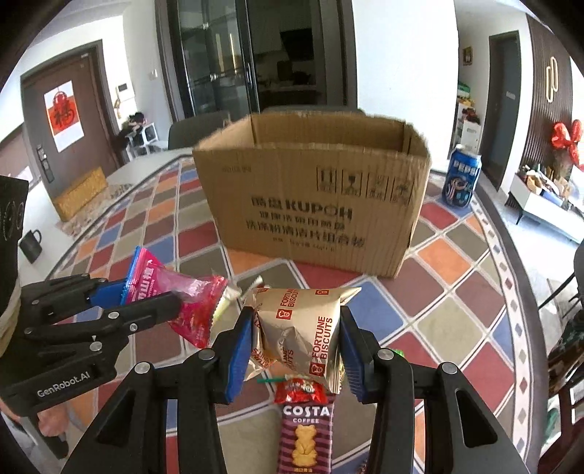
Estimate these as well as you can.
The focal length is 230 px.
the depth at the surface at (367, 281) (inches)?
Approximately 9.8 inches

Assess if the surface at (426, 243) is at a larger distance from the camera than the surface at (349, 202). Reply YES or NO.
YES

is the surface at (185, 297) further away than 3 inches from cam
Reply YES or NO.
YES

